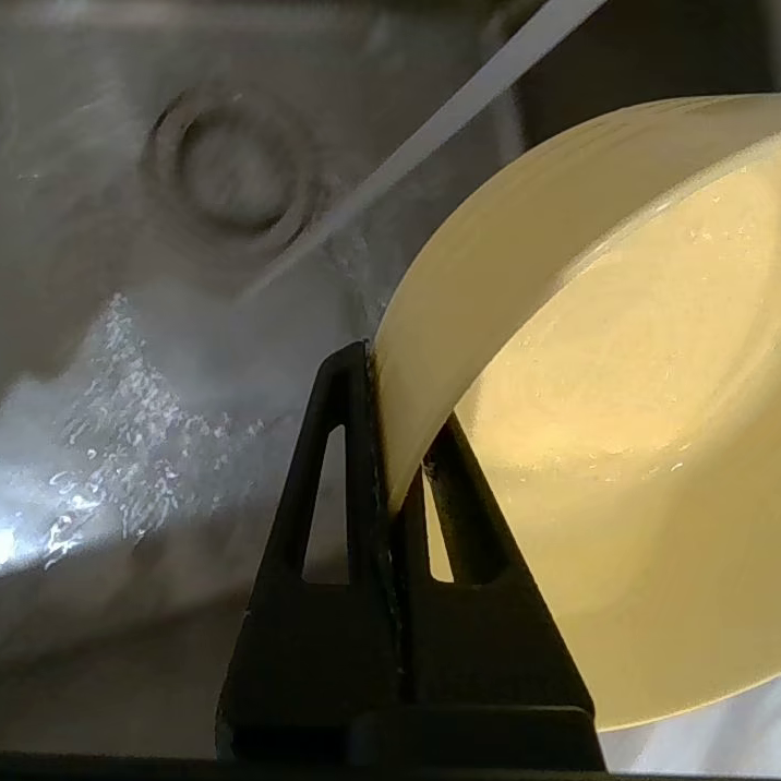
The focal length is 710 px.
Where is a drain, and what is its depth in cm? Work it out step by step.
Location: (229, 159)
Endpoints: (165, 110), (303, 225)
Apparent size = √((303 - 165)² + (225 - 110)²) = 180 px
Actual size ≈ 11.8 cm
Distance = focal length × actual size / apparent size = 710 × 11.8 / 180 = 46.5 cm
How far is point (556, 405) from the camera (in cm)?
16.6
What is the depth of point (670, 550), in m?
0.162
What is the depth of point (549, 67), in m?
0.525
